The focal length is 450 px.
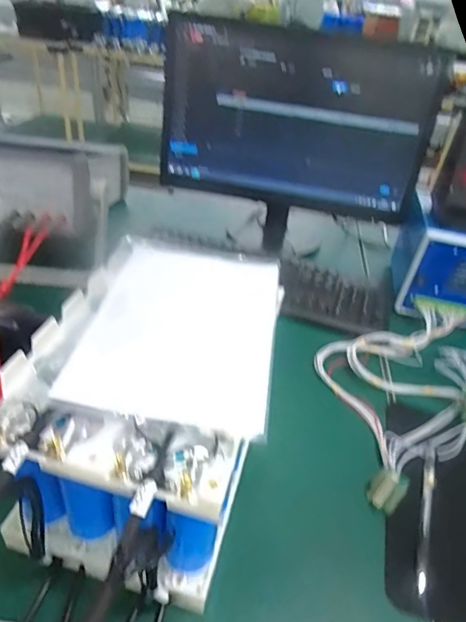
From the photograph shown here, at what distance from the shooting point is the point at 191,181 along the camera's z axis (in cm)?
80.1

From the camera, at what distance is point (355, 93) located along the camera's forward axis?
687 mm

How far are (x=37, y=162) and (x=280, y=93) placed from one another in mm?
384

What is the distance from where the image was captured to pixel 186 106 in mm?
737

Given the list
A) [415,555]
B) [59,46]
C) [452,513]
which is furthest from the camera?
[59,46]

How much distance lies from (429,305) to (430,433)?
218mm

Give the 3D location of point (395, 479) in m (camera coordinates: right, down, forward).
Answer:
(0.156, 0.162, 0.429)

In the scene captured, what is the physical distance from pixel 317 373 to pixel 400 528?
197 mm

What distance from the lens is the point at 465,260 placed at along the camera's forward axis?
625mm

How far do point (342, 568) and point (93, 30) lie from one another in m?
2.668

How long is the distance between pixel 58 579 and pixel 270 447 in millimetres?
228

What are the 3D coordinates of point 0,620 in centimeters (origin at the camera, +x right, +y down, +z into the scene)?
(-17.4, 23.2, 33.5)

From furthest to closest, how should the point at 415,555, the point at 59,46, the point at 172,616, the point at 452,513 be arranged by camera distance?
the point at 59,46, the point at 452,513, the point at 415,555, the point at 172,616

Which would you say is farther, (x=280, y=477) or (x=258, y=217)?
(x=258, y=217)

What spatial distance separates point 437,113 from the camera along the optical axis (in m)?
0.670

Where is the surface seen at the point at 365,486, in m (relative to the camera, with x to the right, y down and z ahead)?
(0.136, 0.180, 0.458)

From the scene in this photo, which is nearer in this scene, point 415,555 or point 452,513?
point 415,555

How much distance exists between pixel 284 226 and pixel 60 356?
58.1cm

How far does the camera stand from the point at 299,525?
0.427m

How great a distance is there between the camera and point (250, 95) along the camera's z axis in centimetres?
71.7

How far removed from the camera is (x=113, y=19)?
7.358 feet

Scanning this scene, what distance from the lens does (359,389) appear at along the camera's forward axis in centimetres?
56.1

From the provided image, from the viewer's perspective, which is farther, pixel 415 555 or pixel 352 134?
pixel 352 134
